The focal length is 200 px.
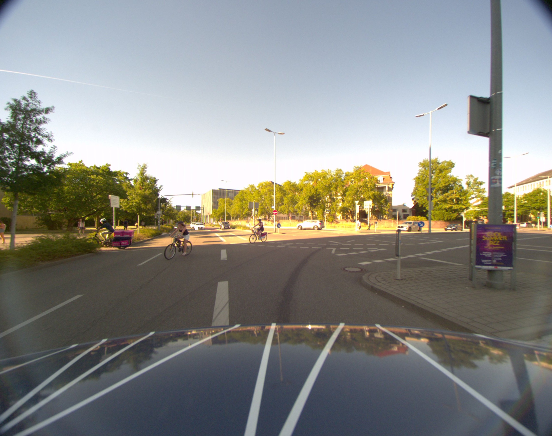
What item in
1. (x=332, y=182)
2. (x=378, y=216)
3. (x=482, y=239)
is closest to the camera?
(x=482, y=239)

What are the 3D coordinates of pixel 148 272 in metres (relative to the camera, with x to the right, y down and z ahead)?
(-4.37, 1.86, 6.86)

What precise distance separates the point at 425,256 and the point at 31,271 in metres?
14.9

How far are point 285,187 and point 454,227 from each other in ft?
162

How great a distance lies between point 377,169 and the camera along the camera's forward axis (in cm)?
7552

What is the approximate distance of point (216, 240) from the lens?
58.1ft

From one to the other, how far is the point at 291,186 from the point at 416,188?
44.2 meters

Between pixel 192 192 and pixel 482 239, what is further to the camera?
pixel 192 192

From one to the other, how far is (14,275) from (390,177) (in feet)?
271

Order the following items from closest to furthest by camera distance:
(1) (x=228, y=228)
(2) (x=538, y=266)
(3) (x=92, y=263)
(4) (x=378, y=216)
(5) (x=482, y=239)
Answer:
(5) (x=482, y=239), (2) (x=538, y=266), (3) (x=92, y=263), (1) (x=228, y=228), (4) (x=378, y=216)

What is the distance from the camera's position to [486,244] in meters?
3.88

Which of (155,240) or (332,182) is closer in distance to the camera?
(155,240)

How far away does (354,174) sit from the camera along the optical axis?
60931mm

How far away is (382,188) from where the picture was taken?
7186cm

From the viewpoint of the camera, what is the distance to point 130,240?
474 inches

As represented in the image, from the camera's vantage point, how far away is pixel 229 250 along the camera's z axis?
11428 mm

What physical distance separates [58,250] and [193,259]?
5.24m

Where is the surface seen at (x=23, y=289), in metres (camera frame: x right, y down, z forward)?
(-6.55, 1.87, 5.16)

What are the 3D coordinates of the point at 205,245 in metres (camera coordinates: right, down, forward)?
(-4.83, 1.94, 13.90)

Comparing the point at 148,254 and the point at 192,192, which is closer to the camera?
the point at 148,254

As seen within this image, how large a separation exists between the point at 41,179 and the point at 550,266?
1788 cm

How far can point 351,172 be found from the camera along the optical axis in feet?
220

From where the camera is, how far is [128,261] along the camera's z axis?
8.65 m
